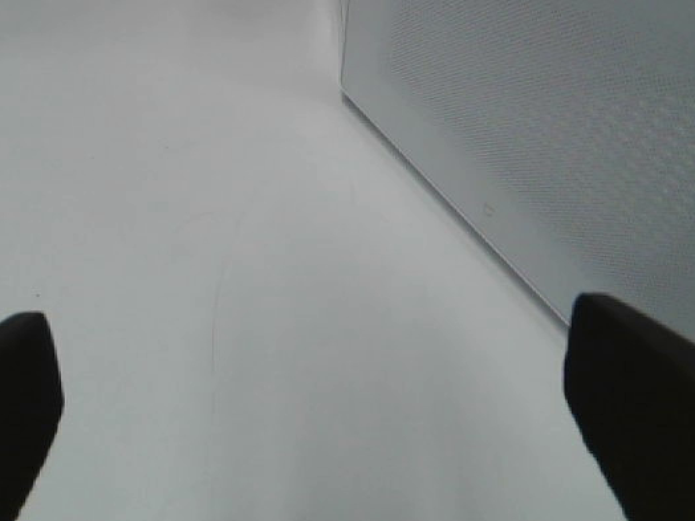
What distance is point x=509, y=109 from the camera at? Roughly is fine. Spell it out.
thirty-seven centimetres
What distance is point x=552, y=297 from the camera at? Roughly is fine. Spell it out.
forty-two centimetres
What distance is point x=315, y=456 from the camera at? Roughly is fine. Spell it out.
thirty-six centimetres
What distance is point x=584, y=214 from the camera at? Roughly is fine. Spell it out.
thirty-six centimetres
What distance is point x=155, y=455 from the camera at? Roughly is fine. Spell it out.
thirty-six centimetres
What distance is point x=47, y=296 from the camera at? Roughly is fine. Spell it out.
forty-one centimetres
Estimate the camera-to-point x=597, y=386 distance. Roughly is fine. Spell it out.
twelve centimetres
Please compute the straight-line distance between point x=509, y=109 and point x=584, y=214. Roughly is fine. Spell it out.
seven centimetres
